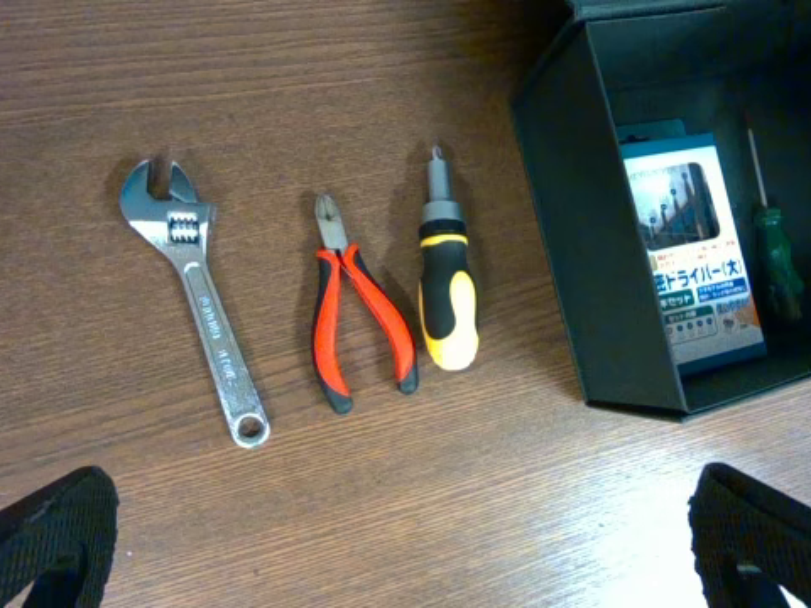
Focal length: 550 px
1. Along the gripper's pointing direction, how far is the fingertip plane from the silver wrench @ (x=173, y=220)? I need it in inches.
about 7.3 in
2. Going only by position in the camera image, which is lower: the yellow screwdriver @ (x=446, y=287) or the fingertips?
the fingertips
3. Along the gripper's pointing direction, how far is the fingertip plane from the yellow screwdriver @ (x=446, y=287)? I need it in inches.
about 7.0 in
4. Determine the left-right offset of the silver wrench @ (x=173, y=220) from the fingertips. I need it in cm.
11.8 cm left
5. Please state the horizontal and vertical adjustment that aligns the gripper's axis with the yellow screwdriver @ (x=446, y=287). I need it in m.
0.015 m right, then 0.040 m down
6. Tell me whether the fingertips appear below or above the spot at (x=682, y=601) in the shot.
above
